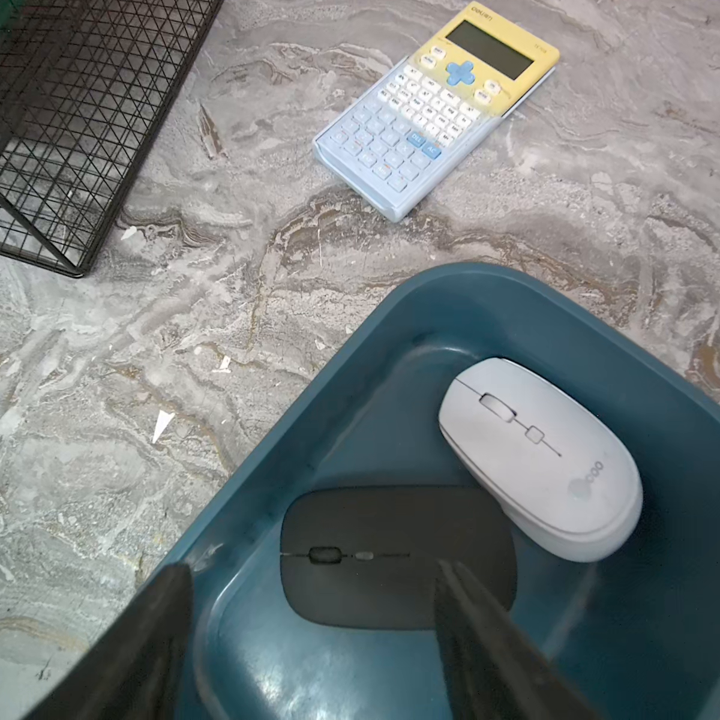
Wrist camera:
Question: Sideways move to line up with the white oval computer mouse @ 556,468, please. Tell me briefly.
Answer: Best guess: 0.110 m right.

Question: Would moving the gripper 0.052 m in its pointing direction leave it still before the black mouse @ 368,541? Write 1 for yes and 0 for no.
Answer: 1

Question: I'm aiming for the black mouse @ 368,541: left or right from here? Tell me briefly.
Answer: Right, no doubt.

